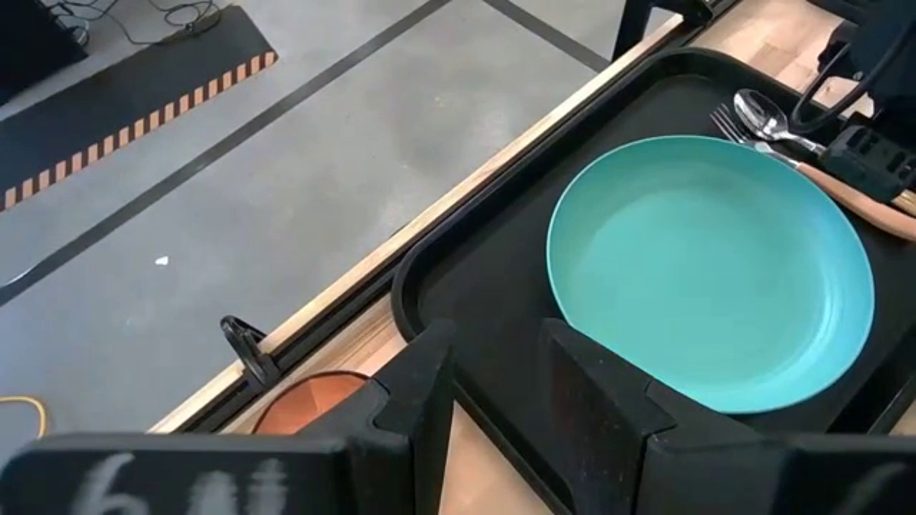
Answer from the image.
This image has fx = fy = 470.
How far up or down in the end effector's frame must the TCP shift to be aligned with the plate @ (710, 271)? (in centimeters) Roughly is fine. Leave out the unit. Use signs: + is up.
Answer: -9
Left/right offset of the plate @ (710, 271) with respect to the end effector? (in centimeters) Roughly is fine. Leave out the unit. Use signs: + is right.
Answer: +21
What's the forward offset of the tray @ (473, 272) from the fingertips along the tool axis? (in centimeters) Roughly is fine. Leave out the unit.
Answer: 31
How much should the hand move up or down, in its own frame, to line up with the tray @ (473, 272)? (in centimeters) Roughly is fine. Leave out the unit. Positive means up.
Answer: -10
